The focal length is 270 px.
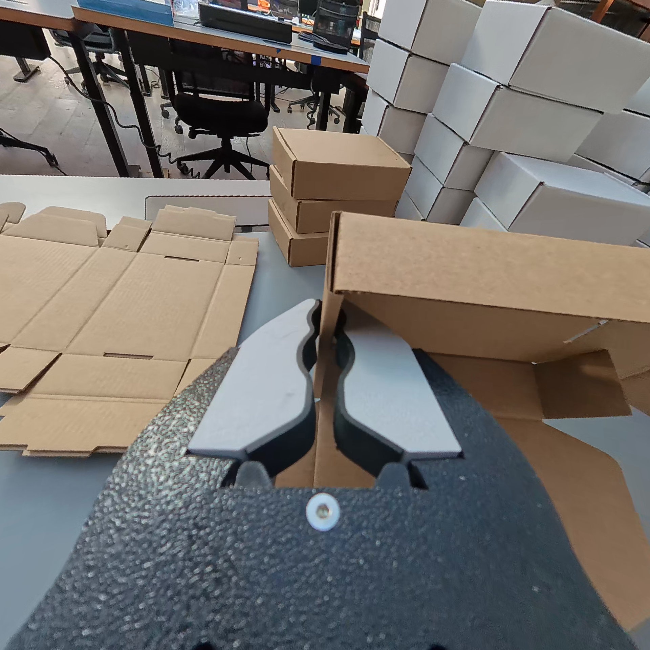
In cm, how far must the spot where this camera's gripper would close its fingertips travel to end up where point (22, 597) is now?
22.9

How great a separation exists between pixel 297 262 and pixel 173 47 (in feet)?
4.904

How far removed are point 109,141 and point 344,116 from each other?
10.212 ft

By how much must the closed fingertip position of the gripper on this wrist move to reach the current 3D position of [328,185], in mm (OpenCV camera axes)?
(4, -155, 180)

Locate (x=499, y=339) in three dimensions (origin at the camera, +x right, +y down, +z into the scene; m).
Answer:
(0.109, 0.009, 0.170)

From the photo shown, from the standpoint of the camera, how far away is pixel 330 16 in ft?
9.002

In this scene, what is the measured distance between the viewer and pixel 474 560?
1.70 inches

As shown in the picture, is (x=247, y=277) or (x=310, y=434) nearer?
(x=310, y=434)

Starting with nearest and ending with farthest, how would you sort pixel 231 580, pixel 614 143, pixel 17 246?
pixel 231 580 < pixel 17 246 < pixel 614 143

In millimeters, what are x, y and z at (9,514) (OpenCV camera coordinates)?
(-195, 117, 169)

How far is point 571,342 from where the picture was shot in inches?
6.19

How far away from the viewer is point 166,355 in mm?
249

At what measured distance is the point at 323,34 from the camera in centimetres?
277.8

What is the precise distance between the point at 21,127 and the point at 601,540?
11.096 feet

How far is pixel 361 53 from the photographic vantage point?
196.5cm

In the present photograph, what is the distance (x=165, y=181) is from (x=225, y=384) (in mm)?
525

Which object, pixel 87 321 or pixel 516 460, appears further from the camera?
pixel 87 321

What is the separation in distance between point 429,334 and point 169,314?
25.0 cm

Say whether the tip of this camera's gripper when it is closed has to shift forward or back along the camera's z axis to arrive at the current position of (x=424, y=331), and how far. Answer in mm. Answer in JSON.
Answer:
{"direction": "forward", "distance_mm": 32}

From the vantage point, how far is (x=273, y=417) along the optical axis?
0.070m

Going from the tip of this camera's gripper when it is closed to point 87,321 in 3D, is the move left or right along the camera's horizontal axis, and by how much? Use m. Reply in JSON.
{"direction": "left", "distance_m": 0.224}

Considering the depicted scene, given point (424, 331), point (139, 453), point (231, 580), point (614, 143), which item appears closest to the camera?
point (231, 580)

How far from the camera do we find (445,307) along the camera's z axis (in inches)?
5.97

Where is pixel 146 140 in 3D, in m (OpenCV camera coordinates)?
(-0.984, -1.015, 1.499)

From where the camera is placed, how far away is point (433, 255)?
92mm

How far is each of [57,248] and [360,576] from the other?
0.427 meters

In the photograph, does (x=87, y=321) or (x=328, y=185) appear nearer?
(x=87, y=321)
